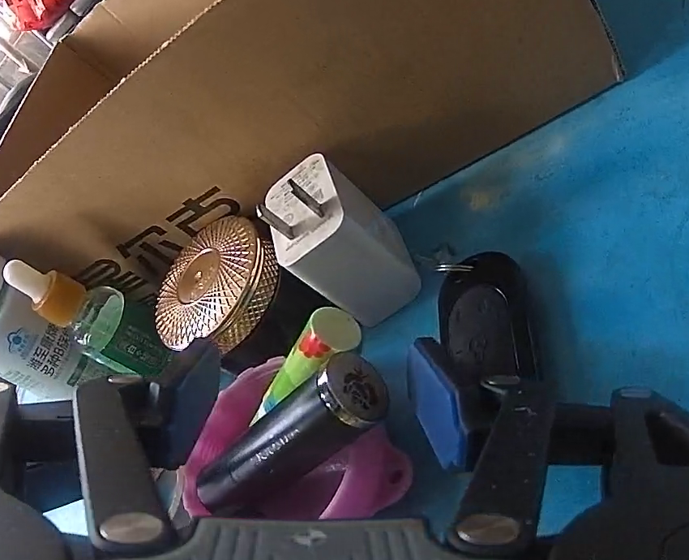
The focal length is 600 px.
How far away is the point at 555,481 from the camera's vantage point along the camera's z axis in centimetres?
14.4

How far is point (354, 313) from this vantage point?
21.9cm

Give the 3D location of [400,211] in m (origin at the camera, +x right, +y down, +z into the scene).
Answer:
(0.023, -0.028, 0.250)

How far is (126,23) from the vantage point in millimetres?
396

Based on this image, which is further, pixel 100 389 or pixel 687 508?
pixel 100 389

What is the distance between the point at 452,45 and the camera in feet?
0.62

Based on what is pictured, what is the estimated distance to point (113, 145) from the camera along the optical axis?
214 mm

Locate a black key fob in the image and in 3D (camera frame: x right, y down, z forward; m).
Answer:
(490,312), at (0.045, 0.011, 0.184)

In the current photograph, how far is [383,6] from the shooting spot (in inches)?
6.87

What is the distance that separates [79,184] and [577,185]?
192 millimetres

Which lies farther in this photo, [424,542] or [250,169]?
[250,169]

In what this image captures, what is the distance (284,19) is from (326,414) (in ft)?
0.39

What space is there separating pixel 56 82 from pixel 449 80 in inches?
12.36

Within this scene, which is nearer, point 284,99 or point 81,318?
point 284,99

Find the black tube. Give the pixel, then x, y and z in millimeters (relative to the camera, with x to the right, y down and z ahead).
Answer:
(294, 430), at (-13, 41, 161)

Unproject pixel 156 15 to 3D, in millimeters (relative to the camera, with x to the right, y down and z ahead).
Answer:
(-136, -189, 392)

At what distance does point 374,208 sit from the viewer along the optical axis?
22.6cm

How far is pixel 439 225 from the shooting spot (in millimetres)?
231

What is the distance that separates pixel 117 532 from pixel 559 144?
0.659ft
